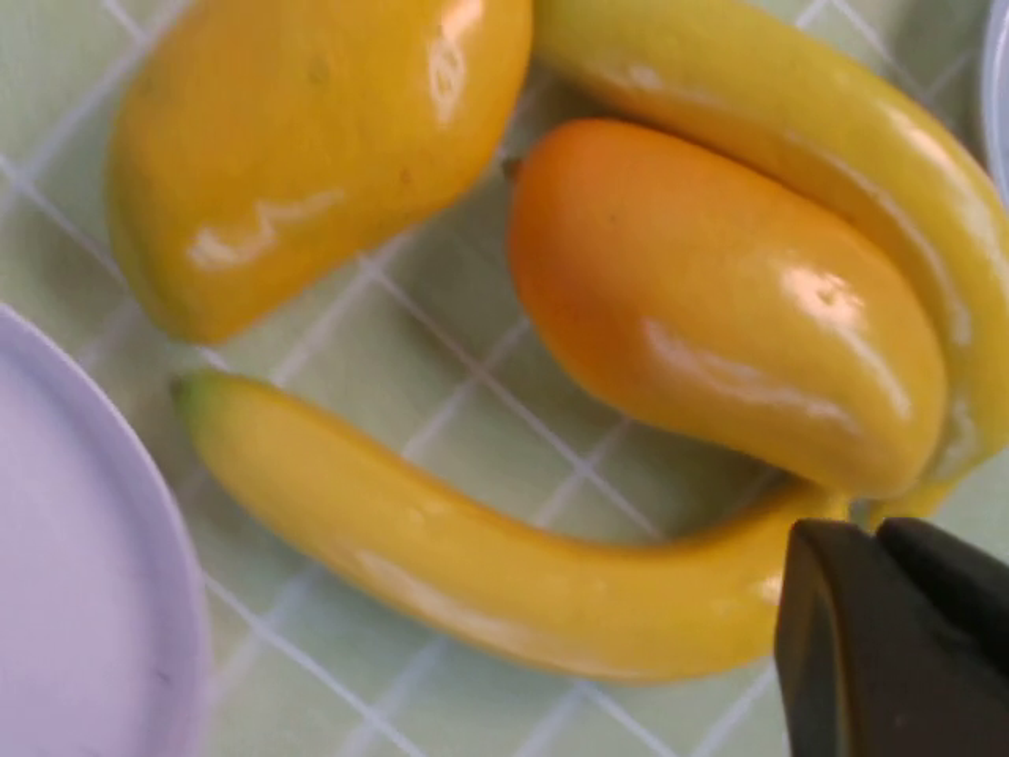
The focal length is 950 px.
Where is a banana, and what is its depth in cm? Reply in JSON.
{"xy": [685, 607], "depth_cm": 24.9}
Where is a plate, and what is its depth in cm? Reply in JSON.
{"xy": [103, 614], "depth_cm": 27.2}
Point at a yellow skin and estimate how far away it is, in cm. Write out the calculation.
Location: (292, 130)
Edge pixels: (109, 171), (481, 171)
Span in the image = 481 − 109 = 372 px
Physical span ≈ 8.6 cm
Depth = focal length × physical span / span in the image = 950 × 8.6 / 372 = 22.0 cm
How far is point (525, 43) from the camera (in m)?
0.226
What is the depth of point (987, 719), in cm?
7.1
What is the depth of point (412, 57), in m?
0.210
